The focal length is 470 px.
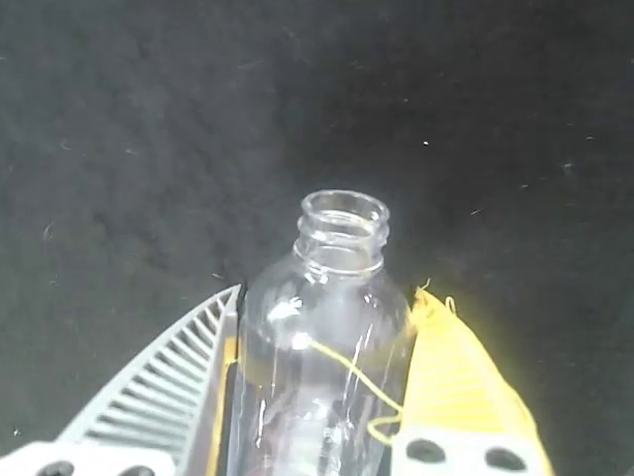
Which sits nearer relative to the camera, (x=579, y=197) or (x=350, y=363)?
(x=350, y=363)

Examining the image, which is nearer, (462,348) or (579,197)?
(462,348)

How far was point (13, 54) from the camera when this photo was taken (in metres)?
0.15

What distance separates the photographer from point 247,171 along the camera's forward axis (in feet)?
0.50

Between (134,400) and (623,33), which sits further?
(623,33)

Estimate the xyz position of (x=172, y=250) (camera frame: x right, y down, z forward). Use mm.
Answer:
(-51, 5, 166)

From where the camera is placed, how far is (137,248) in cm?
16.8

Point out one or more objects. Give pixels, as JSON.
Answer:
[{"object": "clear bottle", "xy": [337, 333]}]

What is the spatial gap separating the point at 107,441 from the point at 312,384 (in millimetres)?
45

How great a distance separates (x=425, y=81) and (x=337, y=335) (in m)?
0.08

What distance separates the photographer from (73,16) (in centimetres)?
14.0

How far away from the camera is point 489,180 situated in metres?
0.15

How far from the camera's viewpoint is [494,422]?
0.282ft

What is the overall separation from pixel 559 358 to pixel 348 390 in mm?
100

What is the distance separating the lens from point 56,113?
0.15m

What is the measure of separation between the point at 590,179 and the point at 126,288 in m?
0.16

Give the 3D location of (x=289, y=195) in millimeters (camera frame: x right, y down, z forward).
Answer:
(-9, -14, 155)

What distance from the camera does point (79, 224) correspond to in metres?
0.17
